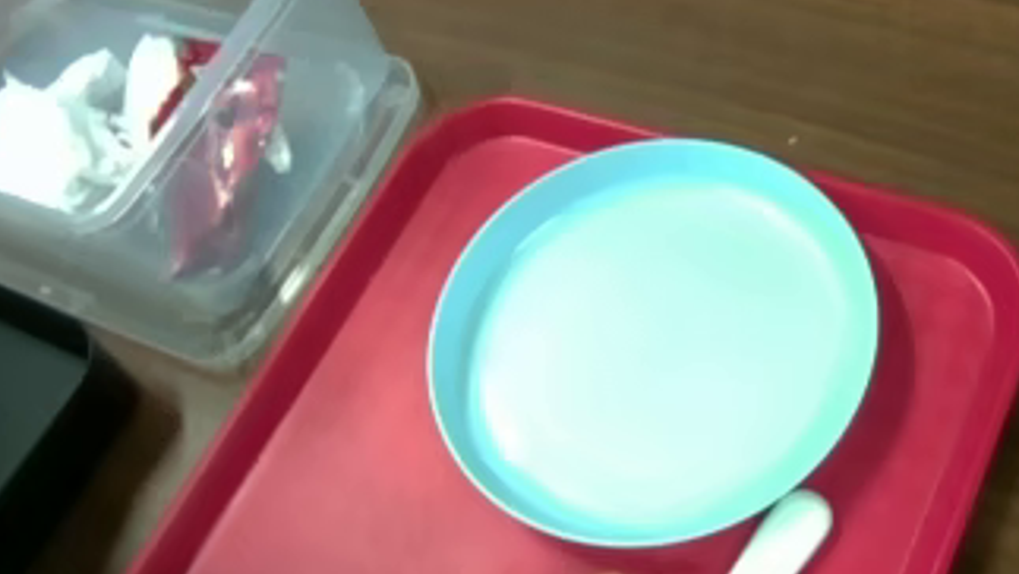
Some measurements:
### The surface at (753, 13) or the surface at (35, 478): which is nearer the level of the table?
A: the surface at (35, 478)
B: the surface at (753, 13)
B: the surface at (753, 13)

